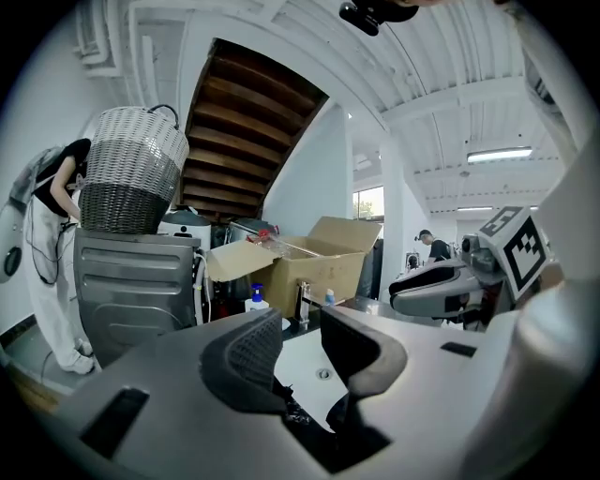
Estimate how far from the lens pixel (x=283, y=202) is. 75.9 in.
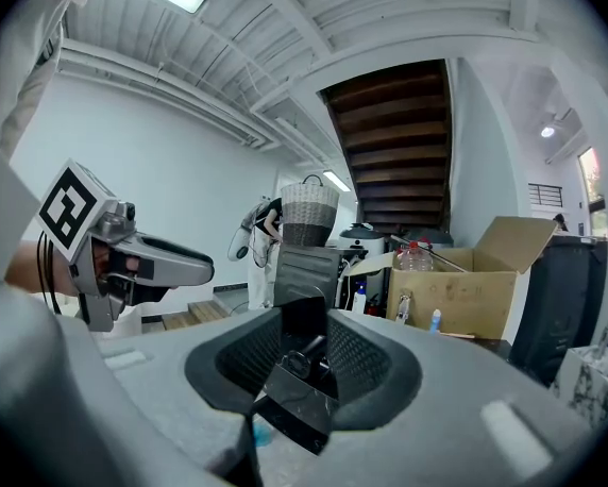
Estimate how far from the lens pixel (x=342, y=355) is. 3.5 in.
